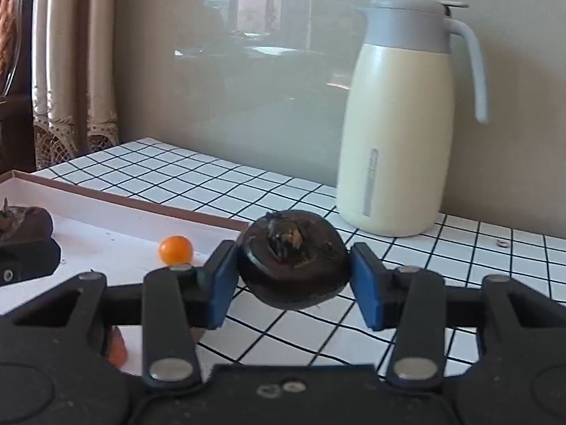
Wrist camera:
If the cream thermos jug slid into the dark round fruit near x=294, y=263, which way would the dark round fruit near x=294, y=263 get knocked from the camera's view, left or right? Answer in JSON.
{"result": "left"}
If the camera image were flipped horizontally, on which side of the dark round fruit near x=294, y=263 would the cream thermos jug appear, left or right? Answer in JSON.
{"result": "left"}
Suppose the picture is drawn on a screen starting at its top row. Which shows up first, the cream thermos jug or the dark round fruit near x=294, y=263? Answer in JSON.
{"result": "the cream thermos jug"}
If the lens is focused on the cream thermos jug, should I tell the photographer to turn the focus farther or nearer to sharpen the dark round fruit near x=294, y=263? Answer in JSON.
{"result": "nearer"}
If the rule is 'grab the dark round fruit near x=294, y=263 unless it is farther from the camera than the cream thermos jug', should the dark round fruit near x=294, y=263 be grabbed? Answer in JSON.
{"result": "yes"}
